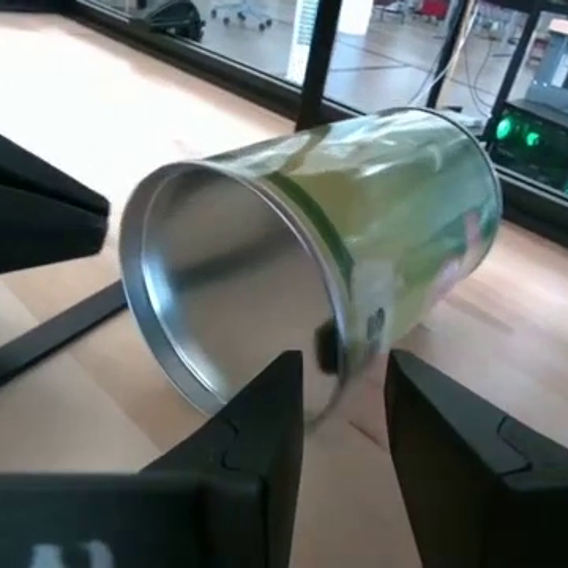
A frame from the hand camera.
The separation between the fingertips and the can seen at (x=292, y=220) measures 4 cm.
